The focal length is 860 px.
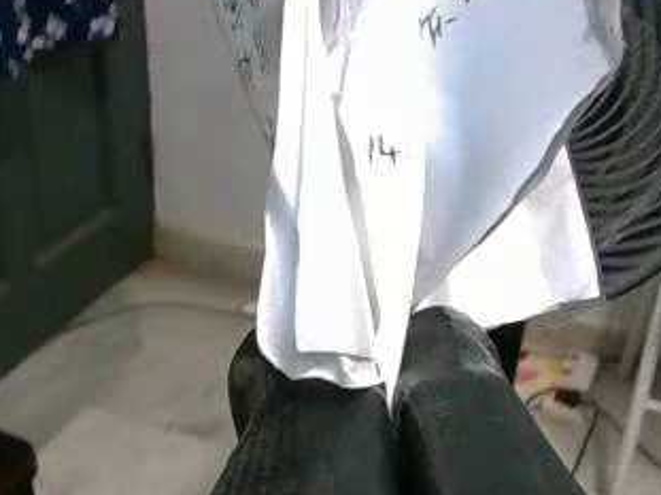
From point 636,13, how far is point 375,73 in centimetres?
51.2

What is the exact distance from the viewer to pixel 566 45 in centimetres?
10.4

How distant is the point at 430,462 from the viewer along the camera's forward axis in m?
0.065

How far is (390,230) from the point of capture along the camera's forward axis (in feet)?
0.282

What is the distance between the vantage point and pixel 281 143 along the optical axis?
0.084 m

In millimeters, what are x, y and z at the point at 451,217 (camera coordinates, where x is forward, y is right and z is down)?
(97, 13, -3)

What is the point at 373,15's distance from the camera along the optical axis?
4.02 inches

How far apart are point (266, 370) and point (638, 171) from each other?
53.7 cm

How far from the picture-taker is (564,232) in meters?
0.118

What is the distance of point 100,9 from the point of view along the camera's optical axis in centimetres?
127.3

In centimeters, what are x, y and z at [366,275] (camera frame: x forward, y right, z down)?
(8.0, 0.3, 0.3)

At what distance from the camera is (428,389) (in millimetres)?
75

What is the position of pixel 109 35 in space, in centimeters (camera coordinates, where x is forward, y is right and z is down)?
(128.9, -33.0, -31.3)

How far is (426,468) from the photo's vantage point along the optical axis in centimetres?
6.5
